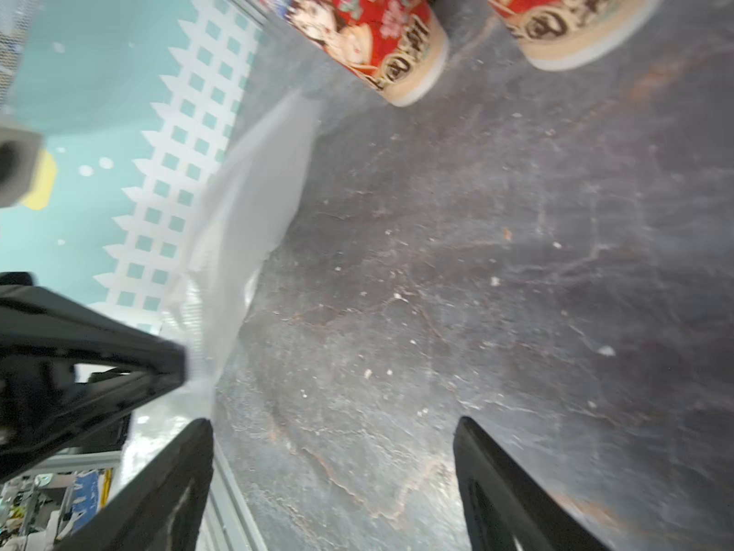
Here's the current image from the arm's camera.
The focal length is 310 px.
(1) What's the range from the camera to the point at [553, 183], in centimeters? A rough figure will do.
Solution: 17 centimeters
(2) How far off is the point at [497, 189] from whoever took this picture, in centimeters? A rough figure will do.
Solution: 19 centimeters
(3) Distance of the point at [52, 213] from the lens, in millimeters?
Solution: 521 millimeters
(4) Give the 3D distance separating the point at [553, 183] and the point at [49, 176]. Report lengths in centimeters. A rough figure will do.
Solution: 79 centimeters
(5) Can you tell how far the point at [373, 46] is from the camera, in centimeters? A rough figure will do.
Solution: 21 centimeters
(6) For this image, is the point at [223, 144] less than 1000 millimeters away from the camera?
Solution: Yep
